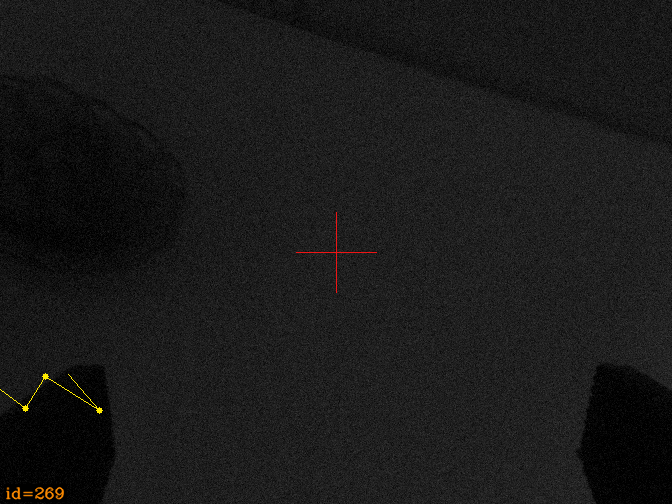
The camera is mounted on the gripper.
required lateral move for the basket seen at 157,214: left
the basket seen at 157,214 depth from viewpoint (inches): 17.0
